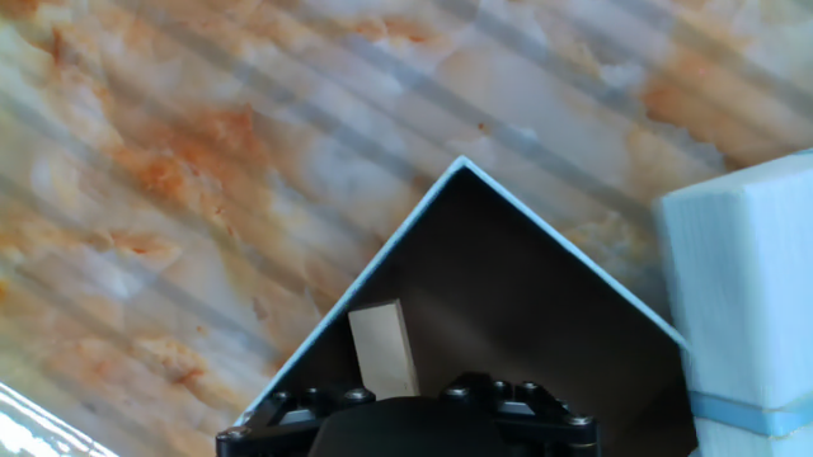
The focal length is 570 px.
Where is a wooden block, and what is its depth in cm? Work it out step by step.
Position in the image: (376, 321)
Opposite edges: (359, 358), (409, 347)
Apparent span = sqrt((409 - 359)**2 + (358 - 347)**2) = 51 px
True span ~ 2.4 cm
Depth = focal length * true span / apparent span = 570 * 2.4 / 51 = 26.8 cm
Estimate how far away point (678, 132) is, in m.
0.266
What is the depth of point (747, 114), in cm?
26.1
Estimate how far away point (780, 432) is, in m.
0.182
